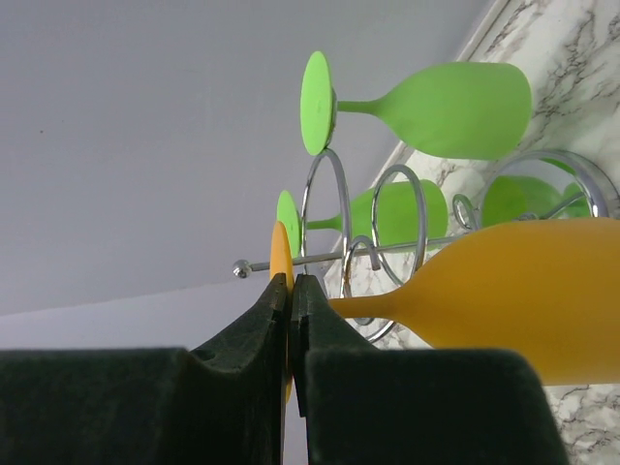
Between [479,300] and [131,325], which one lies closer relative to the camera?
[479,300]

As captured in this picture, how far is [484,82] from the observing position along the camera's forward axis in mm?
294

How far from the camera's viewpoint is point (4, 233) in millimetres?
594

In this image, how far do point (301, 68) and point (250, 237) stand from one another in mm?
427

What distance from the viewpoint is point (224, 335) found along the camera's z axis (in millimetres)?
87

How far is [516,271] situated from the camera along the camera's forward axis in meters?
0.153

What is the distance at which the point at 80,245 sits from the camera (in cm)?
67.8

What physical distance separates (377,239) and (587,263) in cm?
21.6

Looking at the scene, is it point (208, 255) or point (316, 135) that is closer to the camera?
point (316, 135)

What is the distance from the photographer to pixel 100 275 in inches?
31.07

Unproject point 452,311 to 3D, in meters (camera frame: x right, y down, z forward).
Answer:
(0.058, 0.032, 0.156)

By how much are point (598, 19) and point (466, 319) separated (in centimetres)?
32.2

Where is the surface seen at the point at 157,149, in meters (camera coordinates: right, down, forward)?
(-0.211, -0.115, 0.518)

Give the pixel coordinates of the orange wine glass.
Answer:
[281,257]

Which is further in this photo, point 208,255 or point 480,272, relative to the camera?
point 208,255

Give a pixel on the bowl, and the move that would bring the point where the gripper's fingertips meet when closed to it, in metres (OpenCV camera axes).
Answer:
(528, 291), offset (0.092, 0.004, -0.001)

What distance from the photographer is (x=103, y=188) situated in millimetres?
558

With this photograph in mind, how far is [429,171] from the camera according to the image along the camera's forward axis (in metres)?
0.549

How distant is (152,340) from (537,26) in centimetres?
90.8
